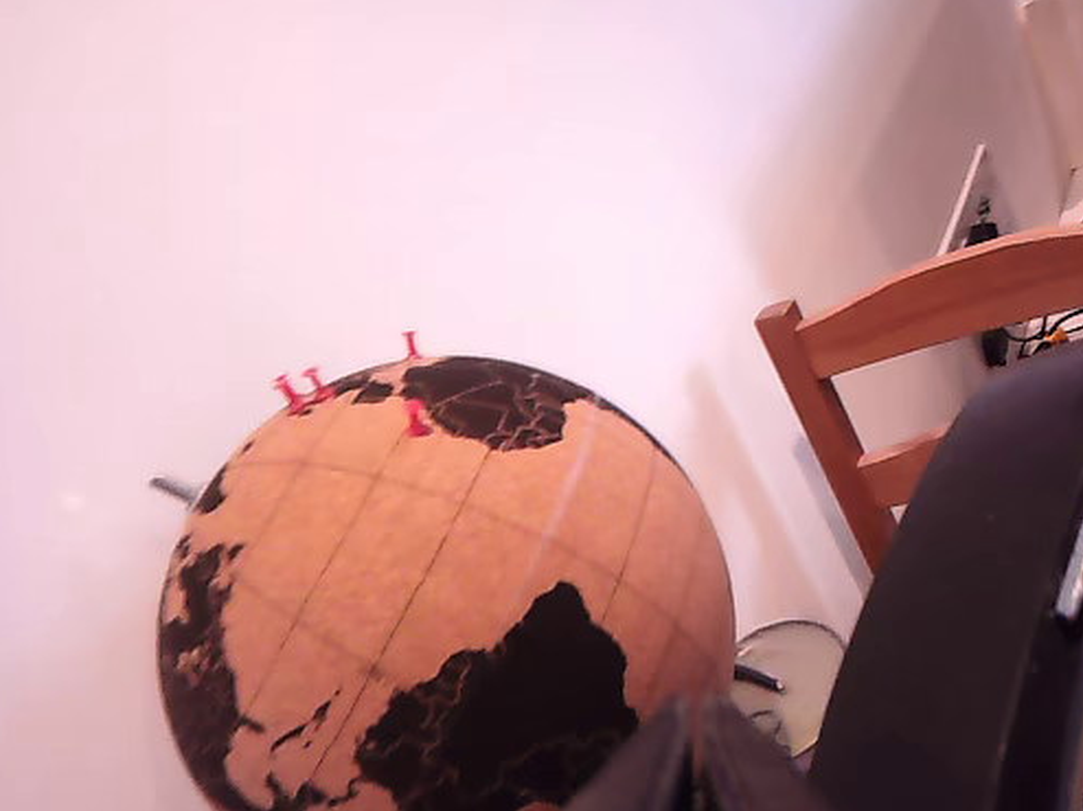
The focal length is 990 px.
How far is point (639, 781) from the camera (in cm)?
10.4
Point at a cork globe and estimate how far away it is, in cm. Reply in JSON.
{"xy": [441, 606], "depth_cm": 33.7}
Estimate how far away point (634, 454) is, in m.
0.407
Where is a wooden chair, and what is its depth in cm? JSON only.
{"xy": [998, 286], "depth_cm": 74.6}
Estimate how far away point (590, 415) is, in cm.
40.5
